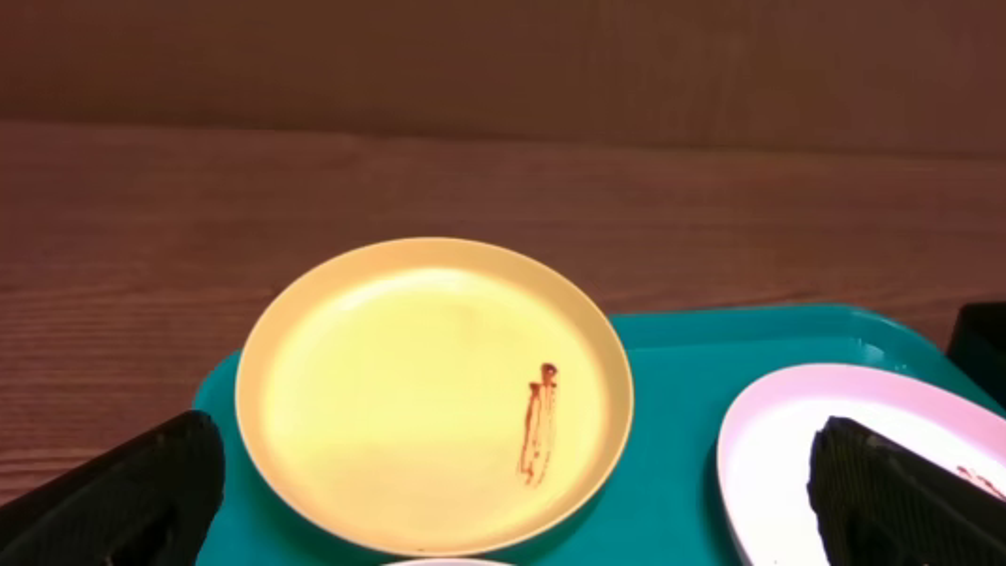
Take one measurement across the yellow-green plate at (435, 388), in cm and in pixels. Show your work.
Physical span: about 18.0 cm
Edge pixels: (235, 396), (632, 396)
Span in pixels = 632 - 235 = 397 px
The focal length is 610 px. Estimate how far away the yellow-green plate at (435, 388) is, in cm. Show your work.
Depth = focal length * physical span / span in pixels = 610 * 18.0 / 397 = 27.7 cm
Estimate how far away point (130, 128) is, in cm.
54.9
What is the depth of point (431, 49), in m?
0.553
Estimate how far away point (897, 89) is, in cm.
63.6
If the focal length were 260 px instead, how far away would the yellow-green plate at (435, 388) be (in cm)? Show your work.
Depth = focal length * physical span / span in pixels = 260 * 18.0 / 397 = 11.8 cm
